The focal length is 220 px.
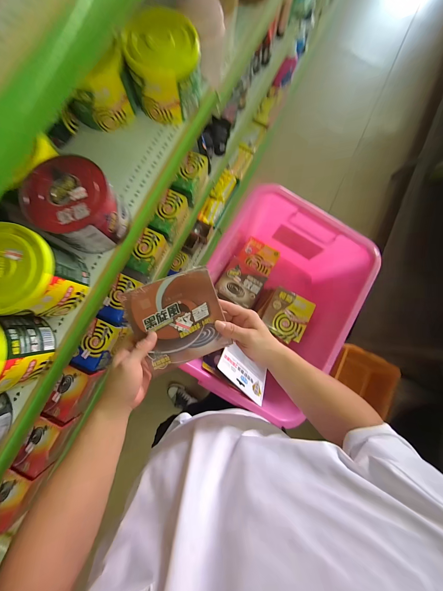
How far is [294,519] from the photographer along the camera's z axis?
19.3 centimetres

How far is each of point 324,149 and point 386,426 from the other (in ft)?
6.012

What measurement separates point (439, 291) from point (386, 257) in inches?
14.31

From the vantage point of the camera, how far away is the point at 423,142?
4.170 feet

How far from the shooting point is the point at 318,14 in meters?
1.180

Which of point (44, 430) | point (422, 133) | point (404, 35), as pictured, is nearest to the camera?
point (44, 430)

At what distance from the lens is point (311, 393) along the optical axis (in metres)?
0.363

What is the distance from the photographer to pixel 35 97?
0.184 metres

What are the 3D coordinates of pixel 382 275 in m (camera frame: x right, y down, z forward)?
(0.923, -0.115, 1.254)

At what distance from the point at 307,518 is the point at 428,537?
89 millimetres

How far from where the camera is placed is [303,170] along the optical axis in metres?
1.691

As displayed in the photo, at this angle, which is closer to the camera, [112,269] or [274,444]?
[274,444]

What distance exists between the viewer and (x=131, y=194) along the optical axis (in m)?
0.462

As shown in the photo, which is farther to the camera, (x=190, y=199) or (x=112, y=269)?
(x=190, y=199)

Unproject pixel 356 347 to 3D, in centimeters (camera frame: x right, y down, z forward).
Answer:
(64.6, 24.9, 104.6)

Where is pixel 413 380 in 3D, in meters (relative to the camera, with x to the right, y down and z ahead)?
(0.956, 0.426, 1.091)

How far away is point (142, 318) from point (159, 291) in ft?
0.160

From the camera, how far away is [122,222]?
41.4cm

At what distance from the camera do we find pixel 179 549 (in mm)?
182

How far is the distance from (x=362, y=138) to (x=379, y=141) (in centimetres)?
11.3

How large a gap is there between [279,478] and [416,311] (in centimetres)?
120.4

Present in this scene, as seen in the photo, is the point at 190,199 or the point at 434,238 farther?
the point at 434,238

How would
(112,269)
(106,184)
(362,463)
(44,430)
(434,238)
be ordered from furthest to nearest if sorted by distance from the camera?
1. (434,238)
2. (44,430)
3. (112,269)
4. (106,184)
5. (362,463)
